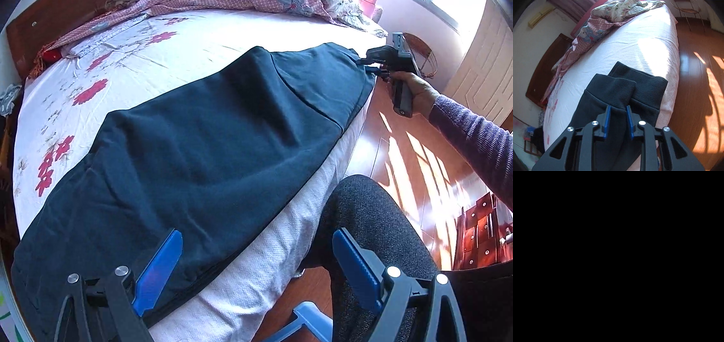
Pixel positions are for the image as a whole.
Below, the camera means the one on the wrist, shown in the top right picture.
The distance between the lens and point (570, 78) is 44.7 centimetres.
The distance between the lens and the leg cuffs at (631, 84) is 13.0 centimetres.
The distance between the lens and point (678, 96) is 46.3 centimetres.
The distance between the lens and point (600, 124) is 7.7 centimetres.
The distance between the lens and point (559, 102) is 40.6 centimetres.
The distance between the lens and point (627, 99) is 12.2 centimetres.
